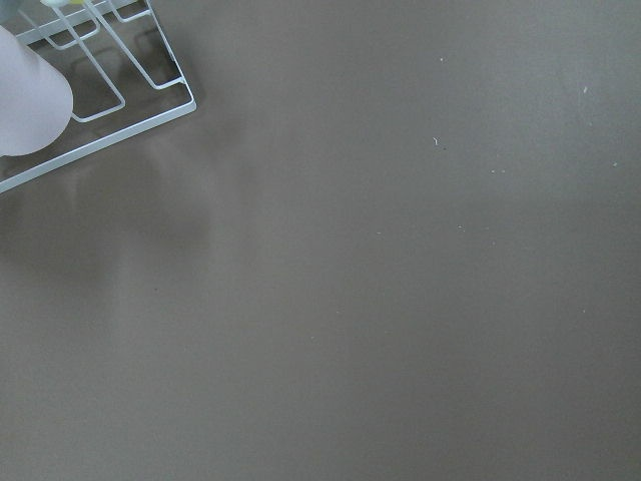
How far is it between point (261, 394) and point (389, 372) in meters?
0.109

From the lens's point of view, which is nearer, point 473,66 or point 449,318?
point 449,318

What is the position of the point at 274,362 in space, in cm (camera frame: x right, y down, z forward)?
(-3.9, 10.1, 39.5)

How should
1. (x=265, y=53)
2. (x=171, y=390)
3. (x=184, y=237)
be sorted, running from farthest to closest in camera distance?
1. (x=265, y=53)
2. (x=184, y=237)
3. (x=171, y=390)

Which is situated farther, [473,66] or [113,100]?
[473,66]

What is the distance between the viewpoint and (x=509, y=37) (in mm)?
470

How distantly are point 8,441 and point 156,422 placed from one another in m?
0.118

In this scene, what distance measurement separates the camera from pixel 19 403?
14.89 inches

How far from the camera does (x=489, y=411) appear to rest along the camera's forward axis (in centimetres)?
39.6

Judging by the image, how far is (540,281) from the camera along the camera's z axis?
0.421m

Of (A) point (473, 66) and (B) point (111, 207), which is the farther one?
(A) point (473, 66)

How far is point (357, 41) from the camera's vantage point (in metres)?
0.460

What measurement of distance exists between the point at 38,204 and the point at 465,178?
38.7 cm

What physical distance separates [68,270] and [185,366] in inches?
5.20

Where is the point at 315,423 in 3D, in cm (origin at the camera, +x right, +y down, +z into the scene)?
(-0.4, 14.9, 38.7)

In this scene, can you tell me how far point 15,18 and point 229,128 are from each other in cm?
23.1

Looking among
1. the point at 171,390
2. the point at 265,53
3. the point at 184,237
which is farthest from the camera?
the point at 265,53

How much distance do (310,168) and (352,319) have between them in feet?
0.465

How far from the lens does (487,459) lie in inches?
15.26

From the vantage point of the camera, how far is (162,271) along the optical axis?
1.330ft

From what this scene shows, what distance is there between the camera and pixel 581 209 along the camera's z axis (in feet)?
1.431

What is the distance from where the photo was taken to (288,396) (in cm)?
39.0

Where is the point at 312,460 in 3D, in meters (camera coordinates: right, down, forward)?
(-0.006, 0.178, 0.381)
